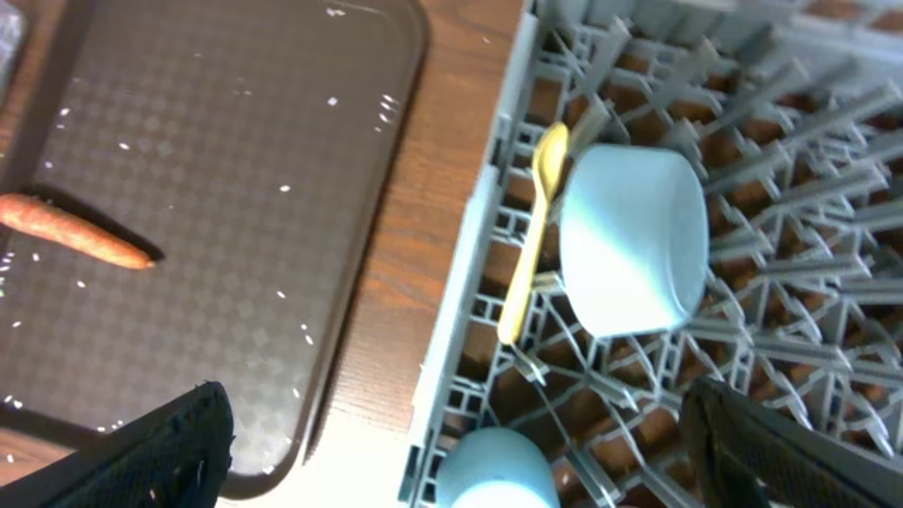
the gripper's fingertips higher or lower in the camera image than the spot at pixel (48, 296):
lower
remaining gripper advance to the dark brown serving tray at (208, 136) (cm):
30.3
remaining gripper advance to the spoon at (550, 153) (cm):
25.2
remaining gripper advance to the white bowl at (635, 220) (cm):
14.4
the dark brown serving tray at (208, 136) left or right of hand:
left
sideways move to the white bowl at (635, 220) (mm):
94 to the right
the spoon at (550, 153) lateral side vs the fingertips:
right
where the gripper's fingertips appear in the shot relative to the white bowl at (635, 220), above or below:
below
